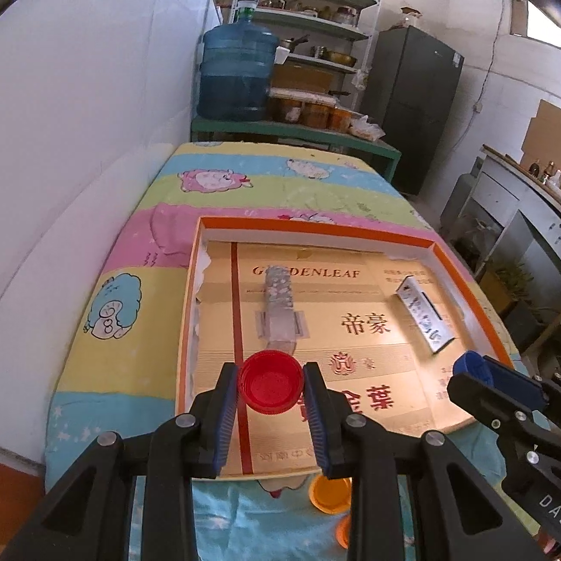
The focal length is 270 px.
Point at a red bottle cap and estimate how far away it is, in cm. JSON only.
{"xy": [270, 383], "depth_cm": 12.4}
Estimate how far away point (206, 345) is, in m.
0.188
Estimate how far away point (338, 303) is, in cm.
23.6
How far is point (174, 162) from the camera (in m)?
0.450
